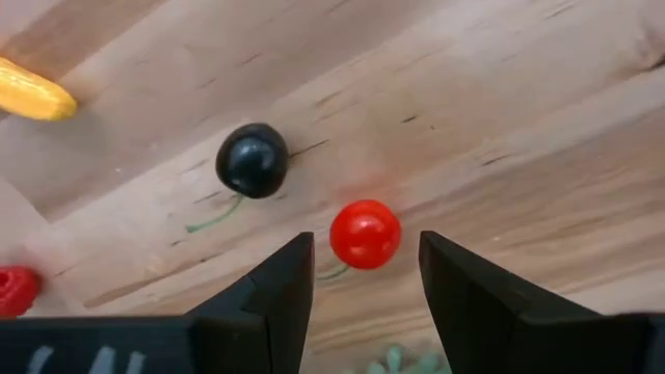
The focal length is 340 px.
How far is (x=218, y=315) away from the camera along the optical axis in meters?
0.057

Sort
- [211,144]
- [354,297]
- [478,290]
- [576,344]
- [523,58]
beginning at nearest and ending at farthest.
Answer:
[576,344] < [478,290] < [523,58] < [211,144] < [354,297]

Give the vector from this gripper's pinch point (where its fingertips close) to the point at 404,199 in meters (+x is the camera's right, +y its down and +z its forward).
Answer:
(0.015, -0.014, 0.019)

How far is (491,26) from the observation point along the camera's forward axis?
0.334 feet

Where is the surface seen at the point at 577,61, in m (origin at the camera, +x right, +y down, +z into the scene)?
(0.074, -0.039, 0.103)

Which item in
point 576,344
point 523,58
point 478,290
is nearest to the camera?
point 576,344

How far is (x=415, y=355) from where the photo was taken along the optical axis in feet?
0.529

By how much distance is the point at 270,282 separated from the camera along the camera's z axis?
0.231ft

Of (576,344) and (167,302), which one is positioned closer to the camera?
(576,344)

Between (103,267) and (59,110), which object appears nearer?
(59,110)

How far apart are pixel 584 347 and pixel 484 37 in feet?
0.298

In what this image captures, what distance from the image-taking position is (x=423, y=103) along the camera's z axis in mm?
113

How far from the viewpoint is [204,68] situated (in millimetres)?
116

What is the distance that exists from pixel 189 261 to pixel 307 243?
0.083 metres

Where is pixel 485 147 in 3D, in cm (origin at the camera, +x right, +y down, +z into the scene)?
(5.1, -1.4, 11.7)

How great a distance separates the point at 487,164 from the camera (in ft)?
0.391

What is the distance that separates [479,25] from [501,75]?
0.017 metres

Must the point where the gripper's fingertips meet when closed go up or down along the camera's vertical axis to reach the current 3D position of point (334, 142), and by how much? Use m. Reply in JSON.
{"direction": "up", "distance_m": 0.035}

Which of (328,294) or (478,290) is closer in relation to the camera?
(478,290)

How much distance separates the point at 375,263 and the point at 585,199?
80 millimetres

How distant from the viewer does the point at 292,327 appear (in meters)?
0.076

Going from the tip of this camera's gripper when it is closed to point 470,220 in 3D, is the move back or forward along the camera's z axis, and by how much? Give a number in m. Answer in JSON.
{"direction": "forward", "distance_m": 0.020}

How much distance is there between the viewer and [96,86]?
0.122m

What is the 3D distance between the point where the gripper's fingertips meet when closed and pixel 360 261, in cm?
1.3

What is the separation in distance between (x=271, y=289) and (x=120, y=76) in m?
0.103

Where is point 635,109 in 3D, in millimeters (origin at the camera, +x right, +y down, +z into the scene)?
(95, -25, 107)

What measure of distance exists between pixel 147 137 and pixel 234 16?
0.058 m
